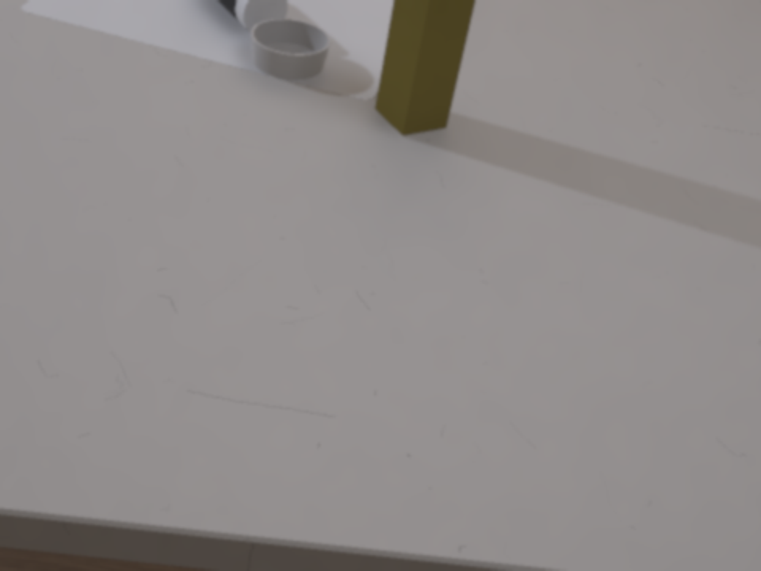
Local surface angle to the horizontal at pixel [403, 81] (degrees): 90°
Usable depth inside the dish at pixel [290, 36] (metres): 0.020 metres
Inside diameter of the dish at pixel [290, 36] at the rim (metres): 0.063 metres
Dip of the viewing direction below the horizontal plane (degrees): 38°
